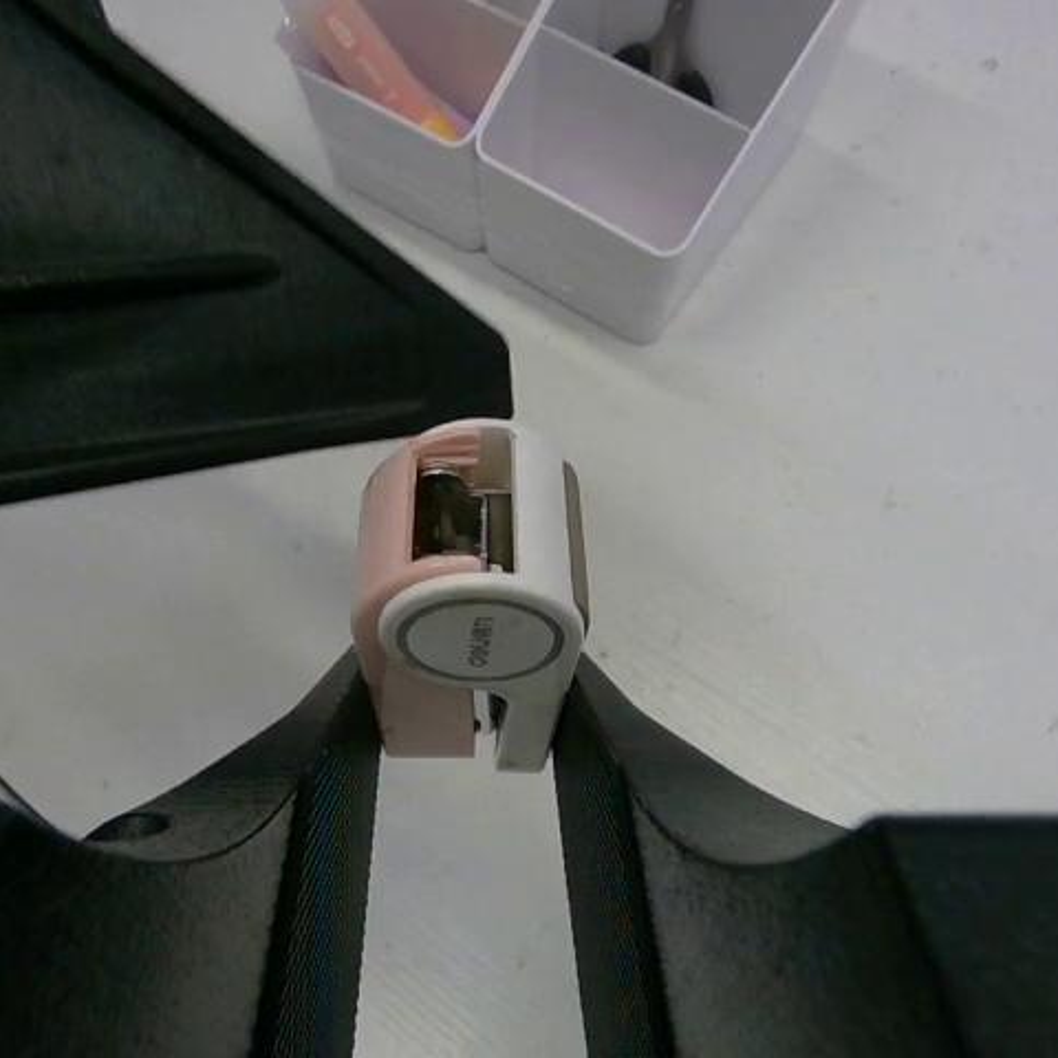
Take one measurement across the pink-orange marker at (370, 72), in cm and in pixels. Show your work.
Real size ≈ 2.4 cm
Edge pixels: (349, 89), (395, 52)
Size in pixels = sqrt((395 - 349)^2 + (89 - 52)^2) = 59 px
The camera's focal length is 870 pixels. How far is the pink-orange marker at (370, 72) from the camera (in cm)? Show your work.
Depth = focal length * real size / size in pixels = 870 * 2.4 / 59 = 35.4 cm
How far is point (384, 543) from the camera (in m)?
0.11
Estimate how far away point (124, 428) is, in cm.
10.4
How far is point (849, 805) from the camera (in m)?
0.32
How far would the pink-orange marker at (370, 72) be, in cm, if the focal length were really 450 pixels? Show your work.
Depth = focal length * real size / size in pixels = 450 * 2.4 / 59 = 18.3 cm
